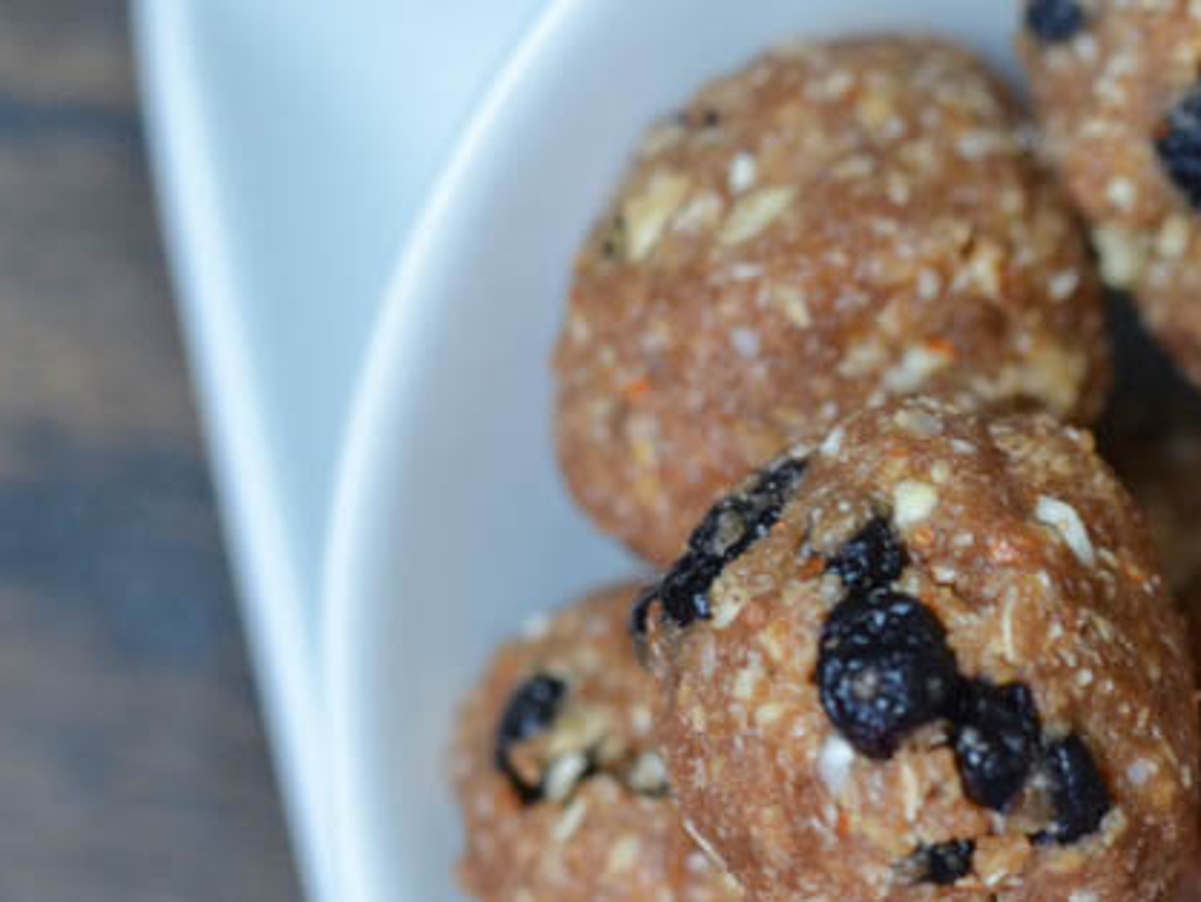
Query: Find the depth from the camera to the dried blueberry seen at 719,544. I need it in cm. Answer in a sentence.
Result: The camera is 23.2 centimeters from the dried blueberry seen at 719,544.
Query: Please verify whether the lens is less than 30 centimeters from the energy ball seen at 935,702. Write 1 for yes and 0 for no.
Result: 1
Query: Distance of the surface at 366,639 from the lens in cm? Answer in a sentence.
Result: I'd say 26.0 centimeters.
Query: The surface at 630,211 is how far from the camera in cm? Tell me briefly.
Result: Somewhere near 25.3 centimeters.
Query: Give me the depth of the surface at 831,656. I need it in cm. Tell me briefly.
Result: Maybe 22.2 centimeters.
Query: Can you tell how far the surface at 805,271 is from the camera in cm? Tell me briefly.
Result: Estimated at 24.6 centimeters.
